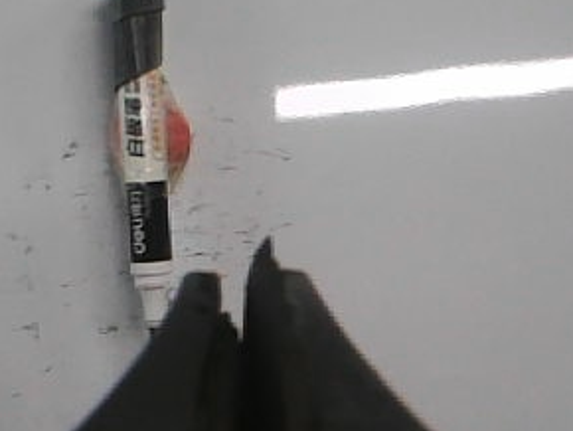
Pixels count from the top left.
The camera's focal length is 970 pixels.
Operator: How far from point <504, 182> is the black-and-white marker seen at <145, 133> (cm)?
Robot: approximately 13.2 cm
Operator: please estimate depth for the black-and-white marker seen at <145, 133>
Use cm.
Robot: approximately 32.0 cm
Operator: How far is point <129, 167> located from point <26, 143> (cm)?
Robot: approximately 4.5 cm
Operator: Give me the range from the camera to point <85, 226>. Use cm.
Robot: approximately 34.4 cm
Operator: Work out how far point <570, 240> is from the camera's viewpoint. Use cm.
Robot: approximately 35.9 cm
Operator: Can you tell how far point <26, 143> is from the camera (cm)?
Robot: approximately 34.1 cm
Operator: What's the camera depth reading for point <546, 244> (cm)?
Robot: approximately 35.8 cm
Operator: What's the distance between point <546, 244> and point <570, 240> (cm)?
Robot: approximately 0.9 cm
